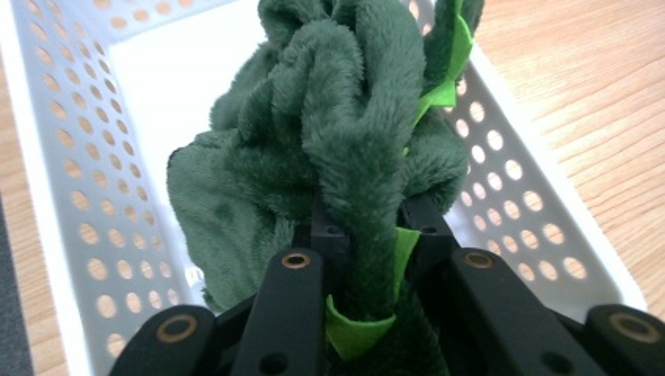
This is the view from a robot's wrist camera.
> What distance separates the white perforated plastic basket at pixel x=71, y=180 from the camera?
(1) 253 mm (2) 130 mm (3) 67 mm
2
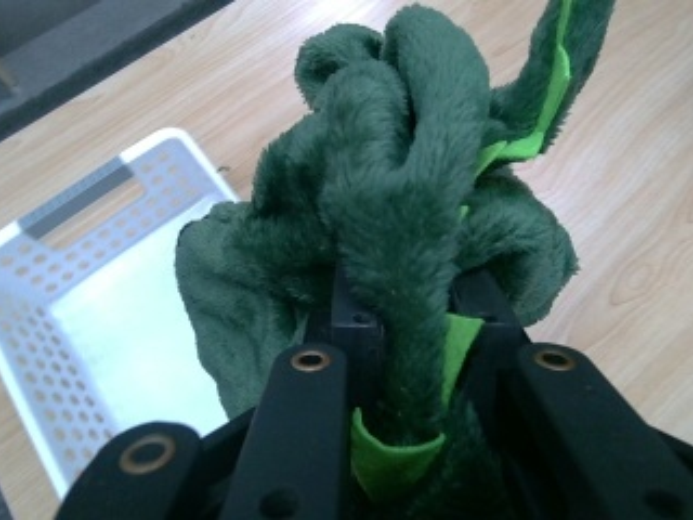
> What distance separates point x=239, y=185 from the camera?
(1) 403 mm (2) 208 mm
1
